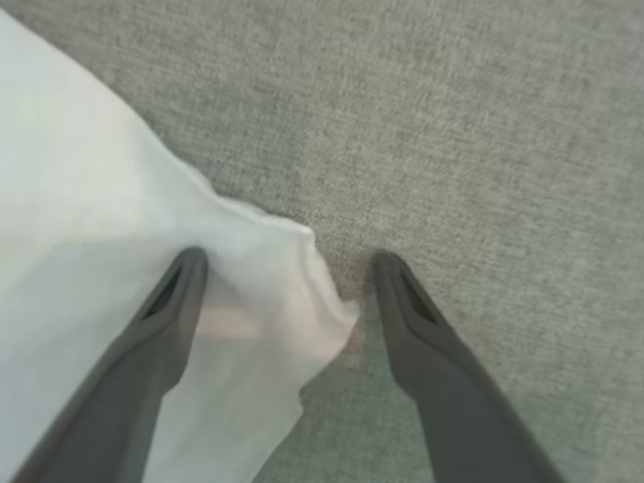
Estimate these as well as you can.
Compute the depth of the spot at pixel (202, 216) in camera coordinates. Answer in inches. Roughly is fine. Format: JSON Answer: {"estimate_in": 3}
Find the depth of the spot at pixel (251, 281). Answer in inches. Roughly is fine. Format: JSON Answer: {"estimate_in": 3}
So how far away from us is the spot at pixel (641, 294) in this picture? Answer in inches. Roughly is fine. Format: JSON Answer: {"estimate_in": 4}
In this picture, how far from the camera is the spot at pixel (511, 161)? Answer in inches. Roughly is fine. Format: JSON Answer: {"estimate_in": 4}
In the actual world, the spot at pixel (202, 216) is how far from the spot at pixel (511, 161)? Answer in inches. Roughly is fine. Format: JSON Answer: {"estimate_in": 3}
Check whether the spot at pixel (120, 406) lies at a greater depth than the spot at pixel (42, 385). Format: JSON Answer: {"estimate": false}
I'm wondering how far the spot at pixel (42, 385) is from the spot at pixel (251, 281). Answer in inches. Roughly is fine. Format: JSON Answer: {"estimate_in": 2}
